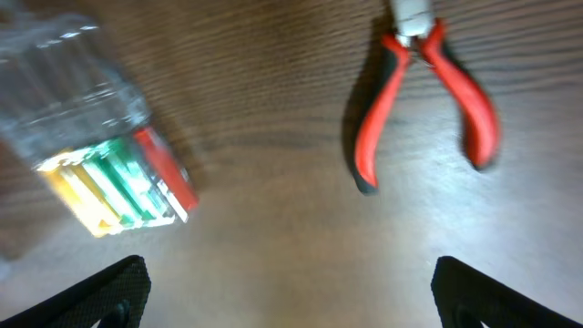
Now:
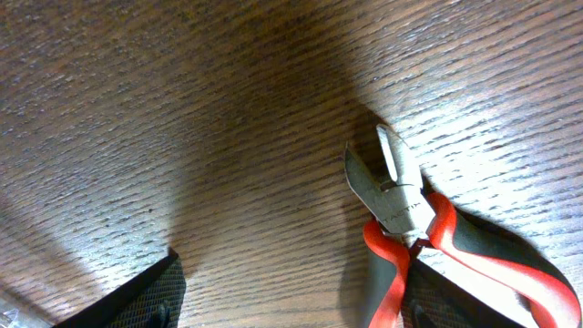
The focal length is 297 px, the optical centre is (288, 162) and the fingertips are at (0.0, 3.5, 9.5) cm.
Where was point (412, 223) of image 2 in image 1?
[419, 26]
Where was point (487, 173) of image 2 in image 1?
[472, 5]
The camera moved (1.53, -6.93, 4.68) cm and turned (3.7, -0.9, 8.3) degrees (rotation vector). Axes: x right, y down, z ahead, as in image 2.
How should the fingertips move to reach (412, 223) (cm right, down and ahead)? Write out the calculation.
Same point in image 1: (419, 26)
Lens distortion: small
With the camera's turn undone = (419, 26) rotated by (-3.7, 0.9, -8.3) degrees = (401, 31)
Parallax in y = 31 - 223 = -192 px
Pixels from centre = 31 - 162 = -131 px
Depth = (focal length × move down - pixels from centre × move ahead) / parallax = (297 × (-6.93) - (-131) × 4.68) / (-192) = (-2058.21 - (-613.08)) / (-192) = -1445.13 / (-192) = 7.5 cm
Right of the camera = (x - centre x) × depth / focal length = (412 - 288) × 7.5 / 297 = 3.1 cm
Down from the camera = (y - centre y) × depth / focal length = (223 - 162) × 7.5 / 297 = 1.5 cm
Offset = (right, down, depth) - fingertips = (3.1, 1.5, 7.5) - (0.0, 3.5, 9.5) = (3.1, -2.0, -2.0) cm
Would closing now pinch that exact spot? no
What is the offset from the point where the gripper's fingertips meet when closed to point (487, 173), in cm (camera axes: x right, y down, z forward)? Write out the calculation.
Same point in image 1: (472, 5)
Lens distortion: small
With the camera's turn undone = (472, 5) rotated by (-3.7, 0.9, -8.3) degrees = (449, 3)
Parallax in y = 3 - 173 = -170 px
Pixels from centre = 3 - 162 = -159 px
Depth = (focal length × move down - pixels from centre × move ahead) / parallax = (297 × (-6.93) - (-159) × 4.68) / (-170) = (-2058.21 - (-744.12)) / (-170) = -1314.09 / (-170) = 7.7 cm
Right of the camera = (x - centre x) × depth / focal length = (487 - 288) × 7.7 / 297 = 5.2 cm
Down from the camera = (y - centre y) × depth / focal length = (173 - 162) × 7.7 / 297 = 0.3 cm
Offset = (right, down, depth) - fingertips = (5.2, 0.3, 7.7) - (0.0, 3.5, 9.5) = (5.2, -3.2, -1.8) cm
Would closing now pinch that exact spot? no
